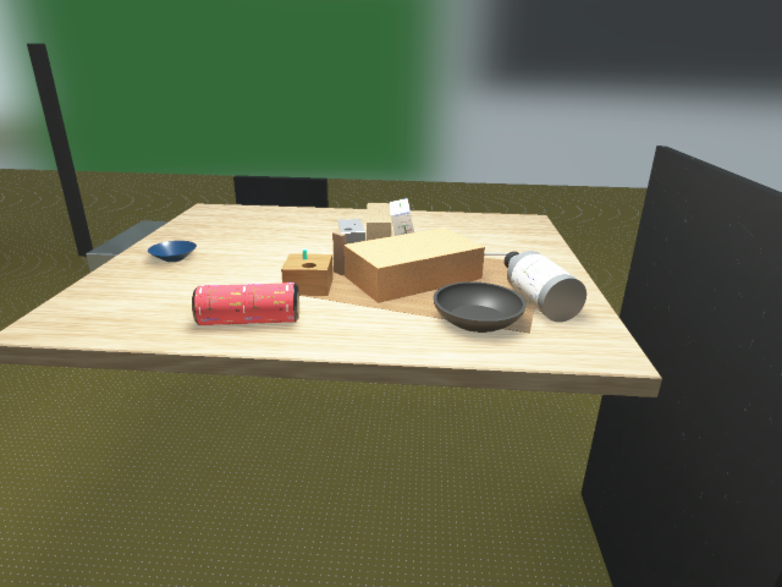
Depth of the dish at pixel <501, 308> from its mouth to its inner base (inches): 1.0 in
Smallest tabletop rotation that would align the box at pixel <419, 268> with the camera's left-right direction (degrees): 30°
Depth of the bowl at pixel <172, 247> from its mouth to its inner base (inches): 0.7 in
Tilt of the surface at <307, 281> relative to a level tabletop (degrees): 90°
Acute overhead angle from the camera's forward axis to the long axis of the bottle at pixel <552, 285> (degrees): 15°
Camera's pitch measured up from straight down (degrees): 65°
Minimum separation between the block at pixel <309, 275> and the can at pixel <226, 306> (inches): 2.0 in
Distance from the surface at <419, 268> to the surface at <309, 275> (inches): 6.5 in
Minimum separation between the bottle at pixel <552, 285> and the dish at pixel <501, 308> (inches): 0.6 in
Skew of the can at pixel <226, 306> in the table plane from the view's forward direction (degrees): 84°
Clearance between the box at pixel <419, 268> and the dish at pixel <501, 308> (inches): 1.8 in
